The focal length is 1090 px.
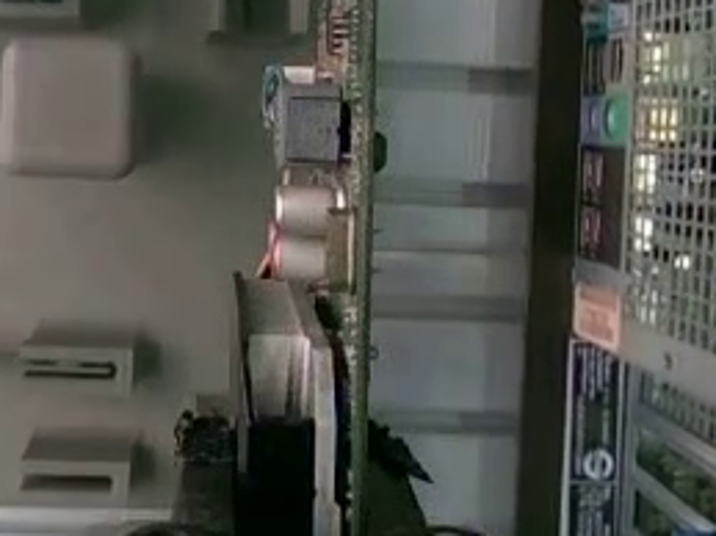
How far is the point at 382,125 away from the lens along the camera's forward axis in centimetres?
38.1

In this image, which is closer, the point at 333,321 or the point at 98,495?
the point at 333,321

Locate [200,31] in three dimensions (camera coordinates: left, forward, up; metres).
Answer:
(0.053, 0.361, 0.080)

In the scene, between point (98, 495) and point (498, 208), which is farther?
point (498, 208)

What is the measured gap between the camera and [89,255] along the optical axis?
0.364 meters

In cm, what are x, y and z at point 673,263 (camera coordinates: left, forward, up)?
(-8.4, 30.4, 0.2)

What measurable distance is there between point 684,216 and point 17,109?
17.6 cm

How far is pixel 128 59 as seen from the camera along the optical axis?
223mm

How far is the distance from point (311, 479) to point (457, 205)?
0.265 m

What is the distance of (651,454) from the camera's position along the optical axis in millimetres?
344

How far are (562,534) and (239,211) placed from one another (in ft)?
0.503

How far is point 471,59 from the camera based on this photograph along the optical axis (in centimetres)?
38.1

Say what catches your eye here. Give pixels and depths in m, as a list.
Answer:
- thin flat dark rectangular gpu [338, 147]: 0.139 m
- grey plastic fixture block [120, 261]: 0.366 m

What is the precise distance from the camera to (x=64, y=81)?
0.221 metres

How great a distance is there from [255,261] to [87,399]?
0.073 meters

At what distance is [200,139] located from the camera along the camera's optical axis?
1.198 ft

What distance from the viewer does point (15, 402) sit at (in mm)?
361
